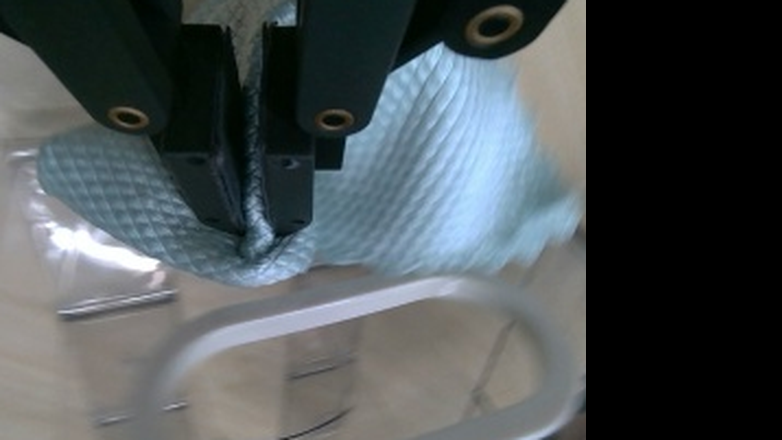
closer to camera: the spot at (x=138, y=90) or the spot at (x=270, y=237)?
spot at (x=138, y=90)
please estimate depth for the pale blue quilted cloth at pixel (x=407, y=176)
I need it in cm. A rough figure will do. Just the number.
10
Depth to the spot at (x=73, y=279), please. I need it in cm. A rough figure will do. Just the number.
19
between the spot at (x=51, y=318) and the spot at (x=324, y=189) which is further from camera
spot at (x=51, y=318)
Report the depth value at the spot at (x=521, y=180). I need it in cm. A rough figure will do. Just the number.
12
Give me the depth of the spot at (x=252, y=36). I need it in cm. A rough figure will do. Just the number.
9
